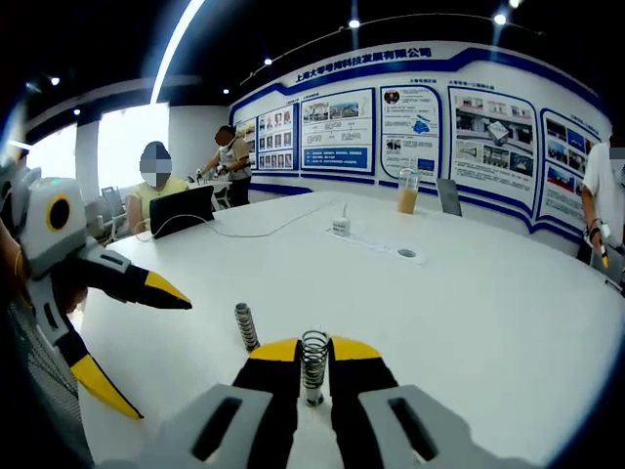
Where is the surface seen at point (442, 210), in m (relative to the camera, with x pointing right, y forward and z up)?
(0.621, 0.862, 0.152)

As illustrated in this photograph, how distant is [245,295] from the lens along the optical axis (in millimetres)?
274

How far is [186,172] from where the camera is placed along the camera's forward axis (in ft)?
12.265

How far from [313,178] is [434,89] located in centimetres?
199.5

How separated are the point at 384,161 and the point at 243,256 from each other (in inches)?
82.77

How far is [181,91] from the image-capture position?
283.6cm

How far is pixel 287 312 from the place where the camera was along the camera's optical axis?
246mm

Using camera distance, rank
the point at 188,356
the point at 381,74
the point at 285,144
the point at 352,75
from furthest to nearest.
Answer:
the point at 285,144 > the point at 352,75 > the point at 381,74 > the point at 188,356

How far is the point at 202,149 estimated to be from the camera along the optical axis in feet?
12.562

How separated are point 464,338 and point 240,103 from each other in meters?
4.929

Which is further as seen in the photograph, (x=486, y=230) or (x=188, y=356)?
(x=486, y=230)

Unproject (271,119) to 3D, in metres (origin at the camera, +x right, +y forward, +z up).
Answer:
(-0.756, 3.019, 2.088)

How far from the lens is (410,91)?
1535mm

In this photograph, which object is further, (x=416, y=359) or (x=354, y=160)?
(x=354, y=160)

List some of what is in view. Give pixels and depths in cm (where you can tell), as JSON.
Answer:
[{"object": "spring", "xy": [313, 359]}, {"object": "tan cup", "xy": [408, 190], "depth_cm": 70.4}]

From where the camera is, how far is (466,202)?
157.8 cm

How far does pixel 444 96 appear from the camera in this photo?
132.2cm

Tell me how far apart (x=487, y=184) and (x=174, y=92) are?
219.53 inches
